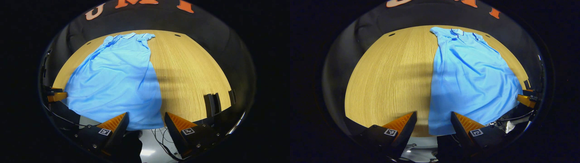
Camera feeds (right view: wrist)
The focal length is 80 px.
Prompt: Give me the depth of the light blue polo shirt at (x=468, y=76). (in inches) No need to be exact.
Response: roughly 8 in

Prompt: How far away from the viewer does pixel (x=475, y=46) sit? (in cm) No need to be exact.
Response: roughly 27 cm

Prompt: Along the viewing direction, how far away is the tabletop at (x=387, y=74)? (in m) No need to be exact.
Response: roughly 0.20 m

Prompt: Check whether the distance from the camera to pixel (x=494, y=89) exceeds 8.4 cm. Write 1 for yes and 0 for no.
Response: 1

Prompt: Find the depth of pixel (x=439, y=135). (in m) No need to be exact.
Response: roughly 0.12 m

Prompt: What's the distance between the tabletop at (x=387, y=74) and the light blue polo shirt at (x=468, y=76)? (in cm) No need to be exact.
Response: roughly 24 cm

